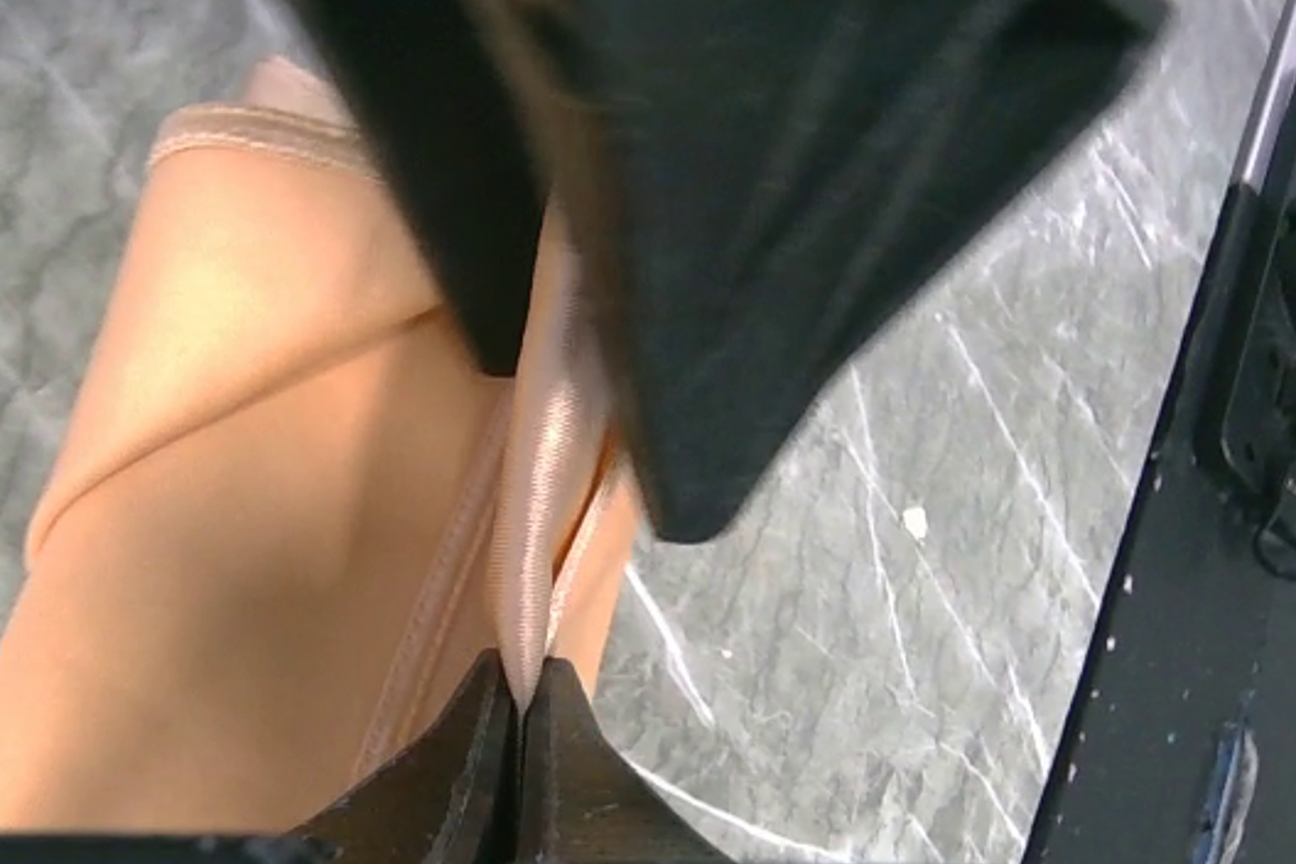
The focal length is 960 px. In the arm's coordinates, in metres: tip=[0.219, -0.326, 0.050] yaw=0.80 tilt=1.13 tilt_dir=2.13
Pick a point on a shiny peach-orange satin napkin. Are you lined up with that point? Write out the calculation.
Shiny peach-orange satin napkin: pixel (303, 511)
Going straight down, the gripper lands at: (449, 691)
Error right in the image: about -0.032 m
Error up in the image: about 0.029 m
Image right, in the arm's axes = (cos(yaw), sin(yaw)) = (cos(0.80), sin(0.80)) = (0.697, 0.717)
Image up, in the arm's axes = (-sin(yaw), cos(yaw)) = (-0.717, 0.697)
Move = error right * image right + error up * image up = -0.032 * (0.697, 0.717) + 0.029 * (-0.717, 0.697) = (-0.043, -0.003) m
New position = tip + move = (0.219, -0.326) + (-0.043, -0.003) = (0.176, -0.329) m
Length of the move = sqrt((-0.043)^2 + (-0.003)^2) = 0.043 m
Lined up (within 0.02 m)? 0.043 >= 0.02, so no
